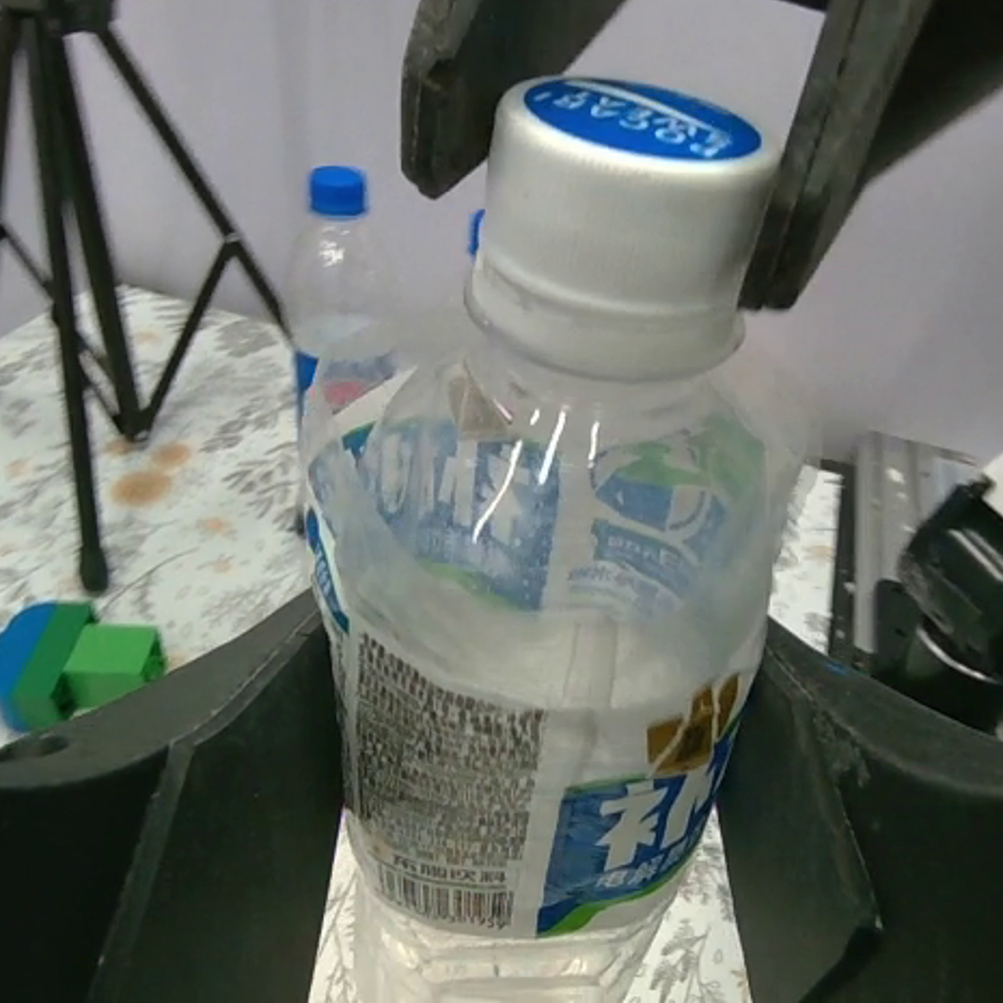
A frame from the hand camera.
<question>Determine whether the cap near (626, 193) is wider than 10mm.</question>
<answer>yes</answer>
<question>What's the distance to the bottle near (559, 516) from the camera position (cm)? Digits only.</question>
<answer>8.9</answer>
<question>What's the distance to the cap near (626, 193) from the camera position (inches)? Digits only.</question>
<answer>2.9</answer>
